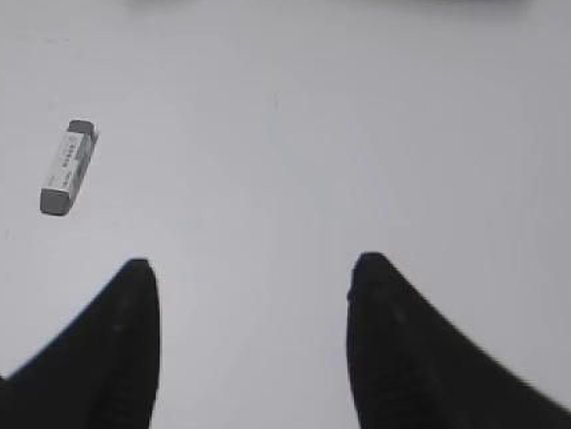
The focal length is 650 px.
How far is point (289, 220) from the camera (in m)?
0.375
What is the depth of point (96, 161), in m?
0.396
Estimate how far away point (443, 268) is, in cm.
36.0
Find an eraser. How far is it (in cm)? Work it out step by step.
Pixel: (67, 171)
Opposite edges: (51, 214), (86, 122)
Apparent size = √((86 − 51)² + (214 − 122)²) = 98 px
True size ≈ 6.1 cm
Distance = focal length × true size ÷ apparent size = 650 × 6.1 ÷ 98 = 40.5 cm
